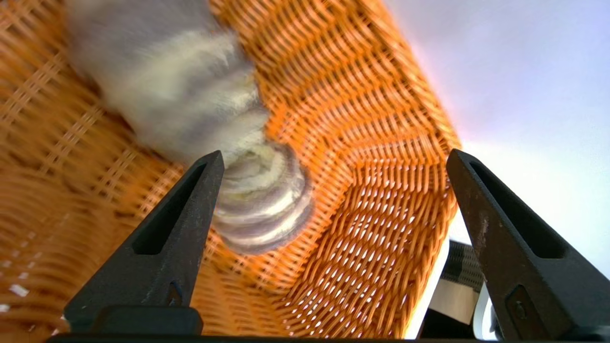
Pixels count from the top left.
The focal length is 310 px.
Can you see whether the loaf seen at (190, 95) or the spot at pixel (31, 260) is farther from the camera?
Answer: The loaf seen at (190, 95)
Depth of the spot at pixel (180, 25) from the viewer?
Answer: 13.5 cm
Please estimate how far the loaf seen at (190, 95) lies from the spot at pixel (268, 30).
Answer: 7.0 cm
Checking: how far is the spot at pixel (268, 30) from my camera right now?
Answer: 18.0 cm
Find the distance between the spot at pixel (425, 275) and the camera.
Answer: 20.2 cm
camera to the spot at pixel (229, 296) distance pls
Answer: 18.1 cm
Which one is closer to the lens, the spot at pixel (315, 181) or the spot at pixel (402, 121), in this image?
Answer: The spot at pixel (402, 121)
